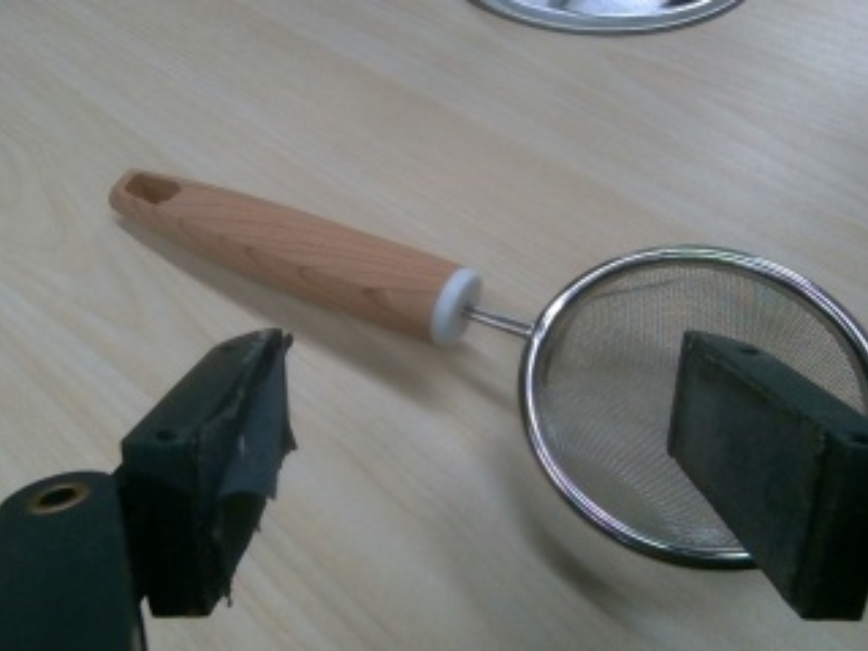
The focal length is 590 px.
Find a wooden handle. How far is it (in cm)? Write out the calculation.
Pixel: (326, 264)
Edges: (279, 288), (304, 213)
Size in the image = √((304 - 279)² + (288 - 213)²) = 79 px
Actual size ≈ 2.1 cm
Distance = focal length · actual size / size in the image = 590 · 2.1 / 79 = 15.7 cm
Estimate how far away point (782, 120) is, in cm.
20.1
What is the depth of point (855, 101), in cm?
20.5
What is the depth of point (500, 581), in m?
0.13
